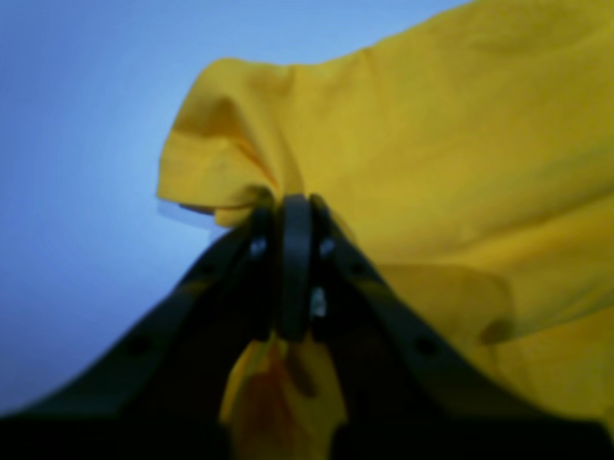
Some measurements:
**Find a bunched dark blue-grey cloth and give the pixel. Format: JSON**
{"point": null}

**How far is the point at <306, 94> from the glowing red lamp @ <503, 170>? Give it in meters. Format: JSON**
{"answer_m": null}

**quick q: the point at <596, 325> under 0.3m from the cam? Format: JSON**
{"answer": true}

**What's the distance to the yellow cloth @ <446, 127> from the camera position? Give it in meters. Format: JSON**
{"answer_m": 0.132}

